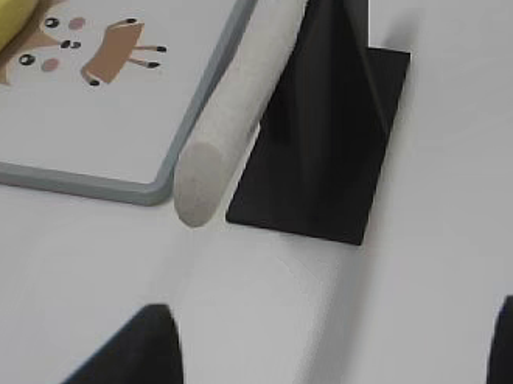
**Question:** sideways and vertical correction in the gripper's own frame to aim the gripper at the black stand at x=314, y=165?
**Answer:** Left: 0.8 cm and down: 7.2 cm.

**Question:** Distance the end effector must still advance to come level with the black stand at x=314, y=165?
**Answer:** 26.7 cm.

